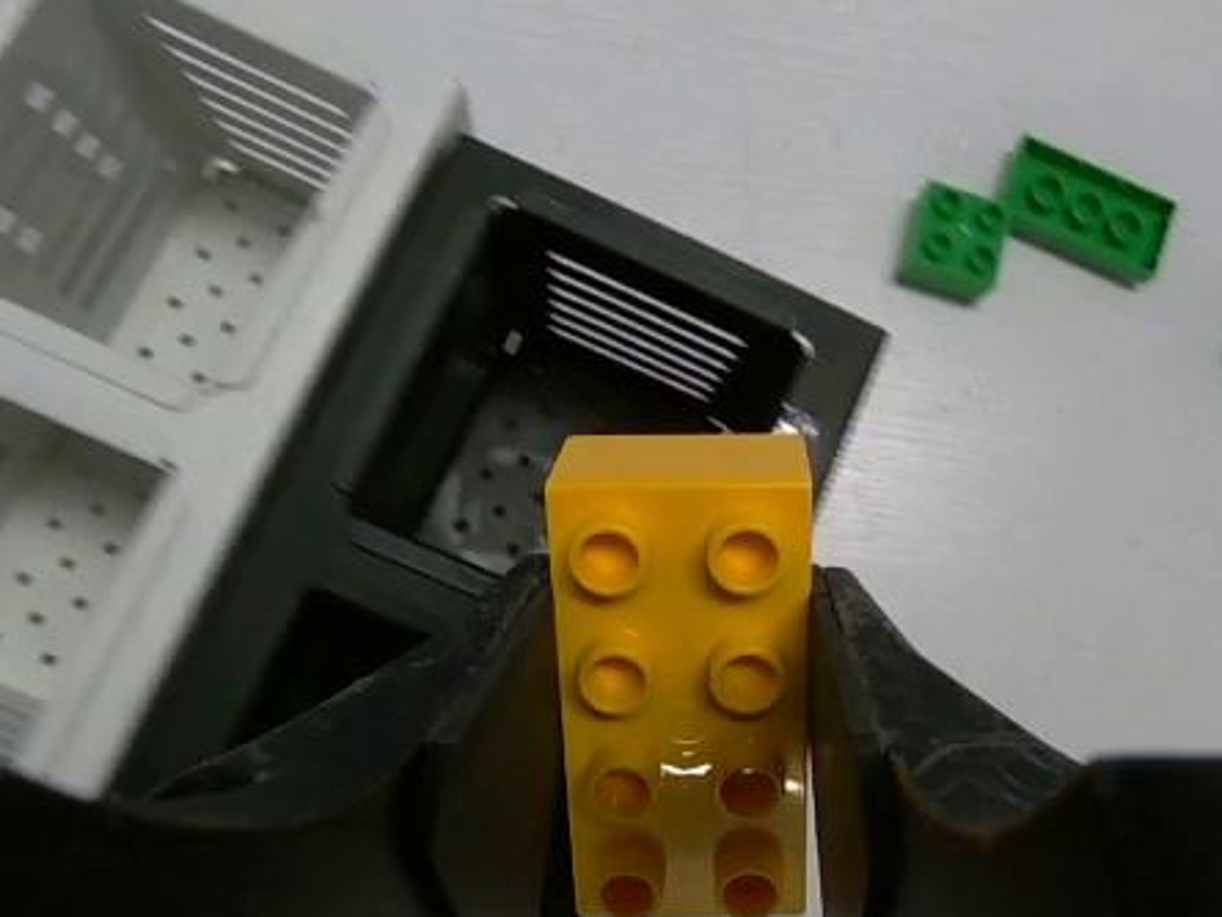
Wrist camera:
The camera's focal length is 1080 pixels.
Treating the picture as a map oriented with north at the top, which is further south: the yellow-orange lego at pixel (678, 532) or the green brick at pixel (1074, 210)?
the yellow-orange lego
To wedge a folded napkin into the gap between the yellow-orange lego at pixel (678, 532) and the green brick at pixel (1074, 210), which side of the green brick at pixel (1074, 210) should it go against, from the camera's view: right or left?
left
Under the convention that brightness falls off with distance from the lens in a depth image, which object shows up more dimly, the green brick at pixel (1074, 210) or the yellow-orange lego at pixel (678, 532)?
the green brick
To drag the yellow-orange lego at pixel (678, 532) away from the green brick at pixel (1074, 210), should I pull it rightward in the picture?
no
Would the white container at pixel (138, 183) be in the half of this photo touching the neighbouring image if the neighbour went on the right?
no
